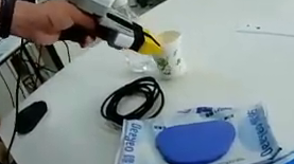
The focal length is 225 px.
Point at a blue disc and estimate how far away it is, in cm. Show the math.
Location: (196, 144)
Edge pixels: (158, 149), (233, 140)
Size in the image = √((233 - 158)² + (149 - 140)²) = 76 px
Physical size ≈ 10.0 cm
Depth = focal length · physical size / size in the image = 225 · 10.0 / 76 = 29.6 cm
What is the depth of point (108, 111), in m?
0.384
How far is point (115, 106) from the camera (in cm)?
39.9
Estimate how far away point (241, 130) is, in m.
0.292
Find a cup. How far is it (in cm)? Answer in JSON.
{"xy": [170, 53], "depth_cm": 41.7}
